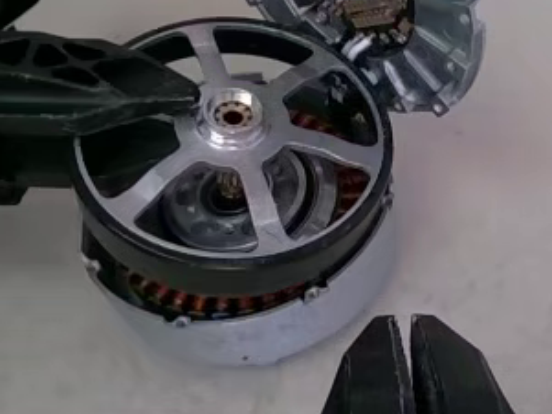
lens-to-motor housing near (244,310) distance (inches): 7.1
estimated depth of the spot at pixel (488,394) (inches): 3.0
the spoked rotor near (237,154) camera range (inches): 7.3
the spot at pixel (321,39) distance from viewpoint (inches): 8.1
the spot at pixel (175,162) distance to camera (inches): 7.2
